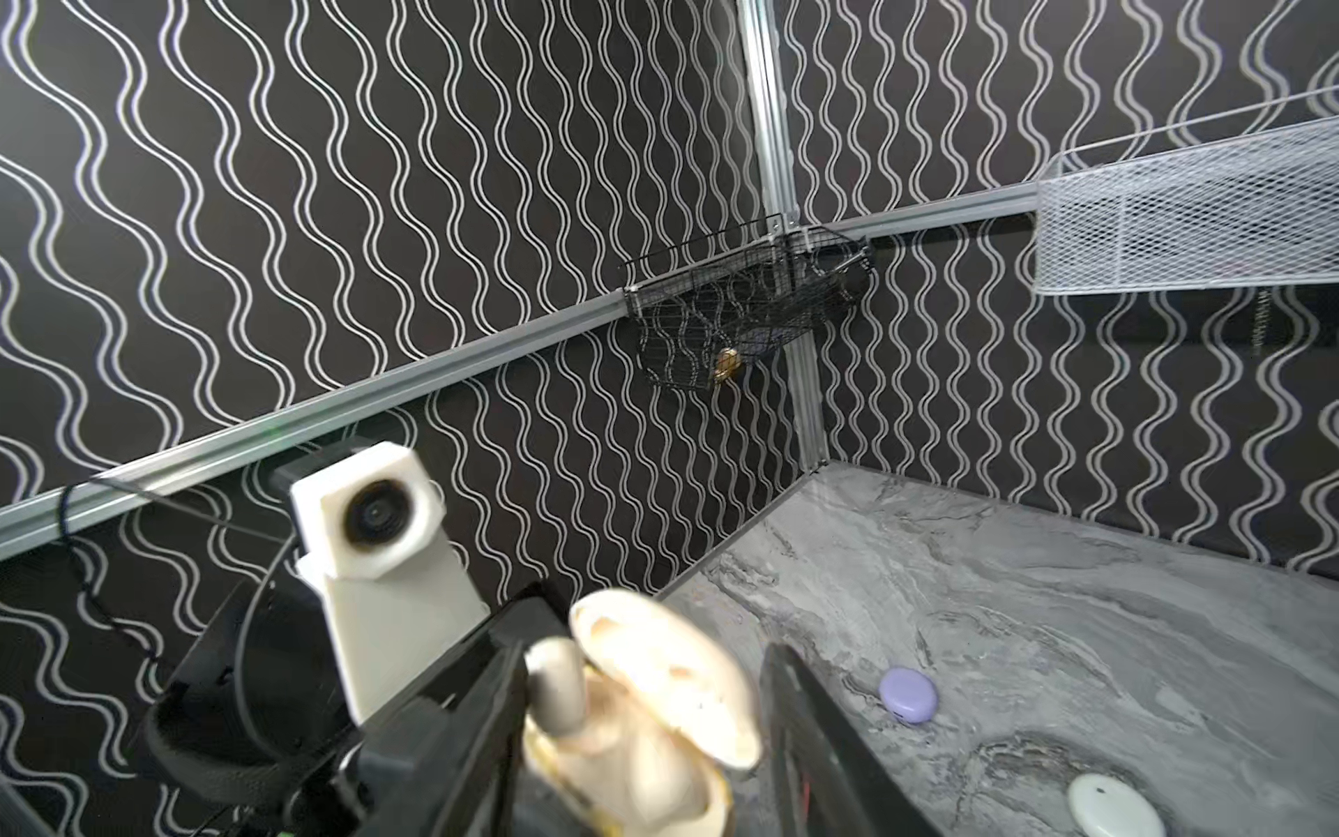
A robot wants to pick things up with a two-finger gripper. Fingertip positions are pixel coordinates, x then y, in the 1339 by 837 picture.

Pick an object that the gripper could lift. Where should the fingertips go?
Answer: [[868, 693], [950, 708]]

